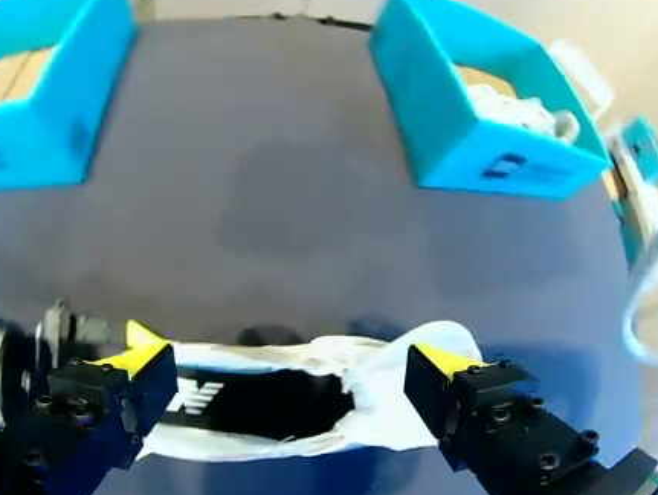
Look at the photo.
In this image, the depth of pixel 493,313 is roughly 37.4 centimetres.
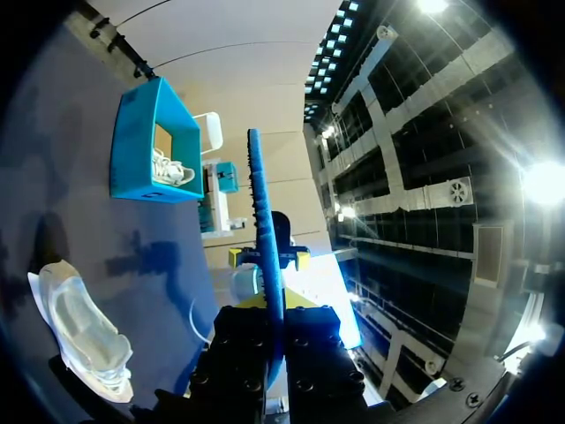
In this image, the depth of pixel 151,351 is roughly 30.9 centimetres.
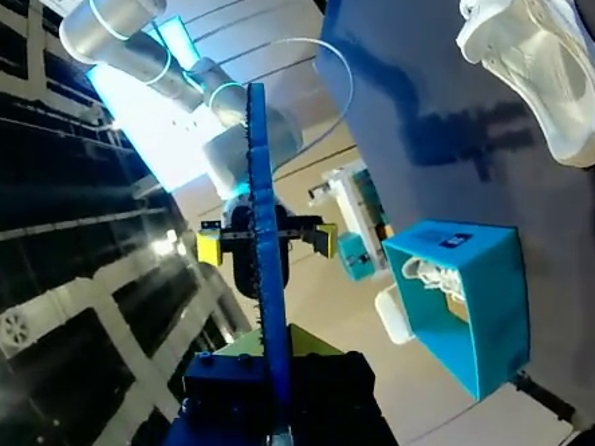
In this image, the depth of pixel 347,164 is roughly 225.6 centimetres.
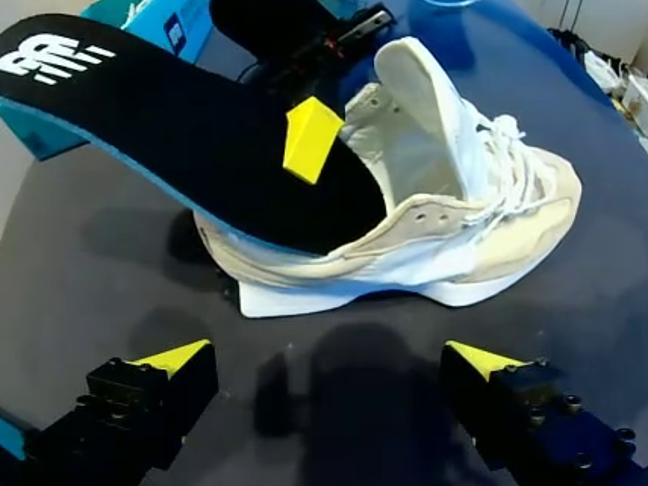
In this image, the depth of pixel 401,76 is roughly 13.6 centimetres.
